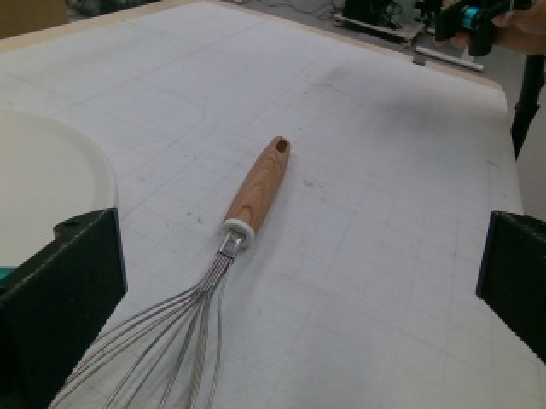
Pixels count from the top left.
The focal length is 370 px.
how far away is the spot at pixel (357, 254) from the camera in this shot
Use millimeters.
It's roughly 238 millimeters from the lens.

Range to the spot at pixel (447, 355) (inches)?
Looks like 7.6 inches.

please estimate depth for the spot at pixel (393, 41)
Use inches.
About 133.7 inches.

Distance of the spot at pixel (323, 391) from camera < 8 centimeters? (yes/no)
No

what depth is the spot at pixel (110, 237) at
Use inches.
Estimated at 3.4 inches.

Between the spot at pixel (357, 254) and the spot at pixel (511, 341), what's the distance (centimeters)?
The distance is about 9.5 centimeters.

